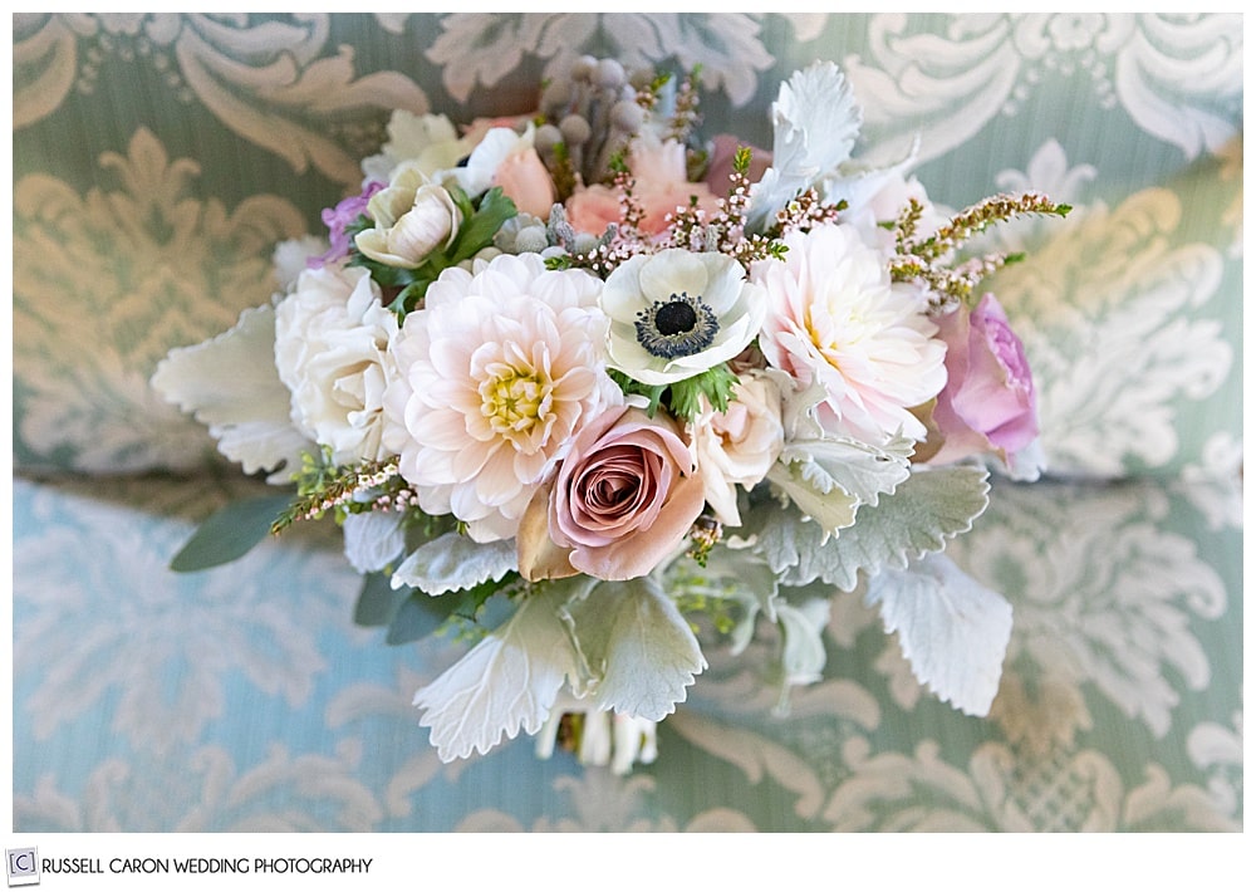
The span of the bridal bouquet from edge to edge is 0.332 meters.
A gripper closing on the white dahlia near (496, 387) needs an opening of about 0.096 meters.
